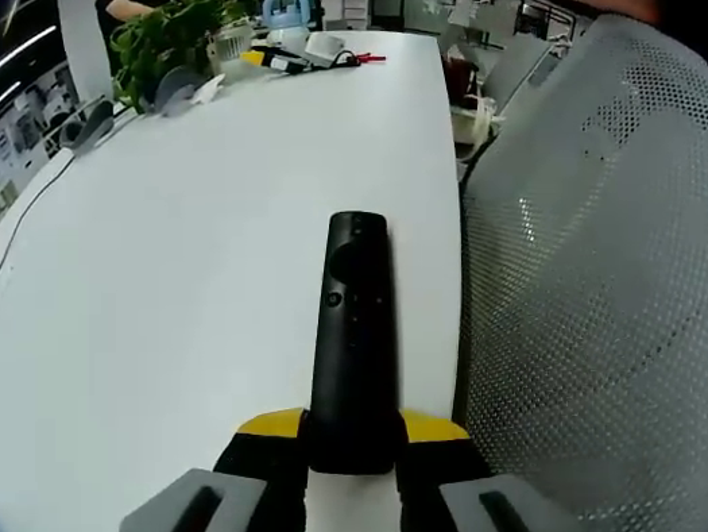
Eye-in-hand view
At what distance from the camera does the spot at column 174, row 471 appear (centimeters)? About 9.7 centimeters
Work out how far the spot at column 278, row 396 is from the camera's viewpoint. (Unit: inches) About 5.0 inches
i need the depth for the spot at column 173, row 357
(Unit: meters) About 0.138 meters
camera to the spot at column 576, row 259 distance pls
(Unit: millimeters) About 99 millimeters
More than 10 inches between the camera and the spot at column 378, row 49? Yes
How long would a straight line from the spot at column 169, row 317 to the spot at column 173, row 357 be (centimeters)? About 2.8 centimeters
